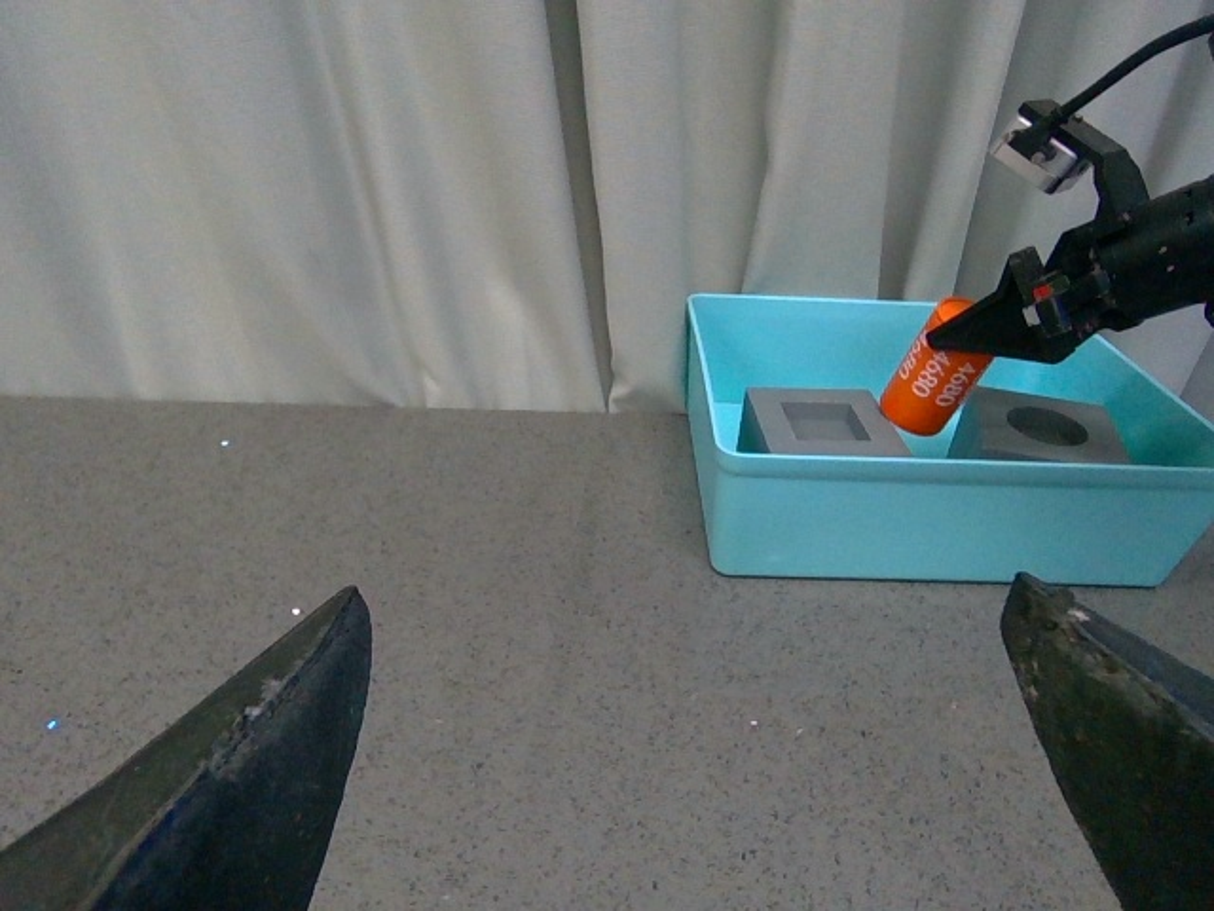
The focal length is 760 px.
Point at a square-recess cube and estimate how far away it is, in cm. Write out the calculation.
Position in the image: (786, 422)
Edges: (743, 420), (890, 423)
Size in the image = √((890 − 743)² + (423 − 420)²) = 147 px
Actual size ≈ 9.5 cm
Distance = focal length × actual size ÷ size in the image = 760 × 9.5 ÷ 147 = 49.1 cm
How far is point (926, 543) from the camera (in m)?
0.465
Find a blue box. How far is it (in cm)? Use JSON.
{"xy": [930, 513], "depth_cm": 44.7}
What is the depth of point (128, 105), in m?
0.525
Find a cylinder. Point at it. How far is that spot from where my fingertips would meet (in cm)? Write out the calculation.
Where the fingertips would meet: pixel (682, 604), depth ≈ 10.2 cm
Cylinder: pixel (934, 380), depth ≈ 47.7 cm
Forward = object depth − fingertip depth = 47.7 − 10.2 = 37.5 cm
Right of the fingertips ≈ 19.7 cm
Down from the fingertips ≈ -7.3 cm
Distance = √(forward² + right² + down²) = √(37.5² + 19.7² + (-7.3)²) = 43.0 cm
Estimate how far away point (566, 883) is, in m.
0.324
